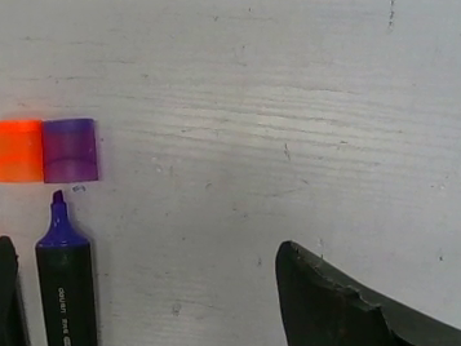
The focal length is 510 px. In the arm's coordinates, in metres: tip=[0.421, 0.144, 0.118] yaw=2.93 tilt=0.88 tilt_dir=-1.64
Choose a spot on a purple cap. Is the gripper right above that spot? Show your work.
Purple cap: at (69, 138)
Where the gripper would land: (188, 227)
Offset right in the picture ≈ -0.055 m
Offset up in the picture ≈ 0.042 m
Picture right, in the arm's axes = (cos(yaw), sin(yaw)) = (cos(2.93), sin(2.93)) = (-0.978, 0.210)
Picture up, in the arm's axes = (-sin(yaw), cos(yaw)) = (-0.210, -0.978)
Move = offset right × picture right + offset up × picture up = -0.055 × (-0.978, 0.210) + 0.042 × (-0.210, -0.978) = (0.045, -0.053) m
Goal = tip + move = (0.421, 0.144) + (0.045, -0.053) = (0.466, 0.091) m
Length of the move = √(0.045² + (-0.053)²) = 0.070 m
Lined up (within 0.02 m)? 0.070 ≥ 0.02, so no
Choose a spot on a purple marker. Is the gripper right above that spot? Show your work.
Purple marker: at (63, 251)
Where the gripper would land: (188, 227)
Offset right in the picture ≈ -0.058 m
Offset up in the picture ≈ -0.011 m
Picture right, in the arm's axes = (cos(yaw), sin(yaw)) = (cos(2.93), sin(2.93)) = (-0.978, 0.210)
Picture up, in the arm's axes = (-sin(yaw), cos(yaw)) = (-0.210, -0.978)
Move = offset right × picture right + offset up × picture up = -0.058 × (-0.978, 0.210) + (-0.011) × (-0.210, -0.978) = (0.059, -0.001) m
Goal = tip + move = (0.421, 0.144) + (0.059, -0.001) = (0.480, 0.143) m
Length of the move = √(0.059² + (-0.001)²) = 0.059 m
Lined up (within 0.02 m)? 0.059 ≥ 0.02, so no
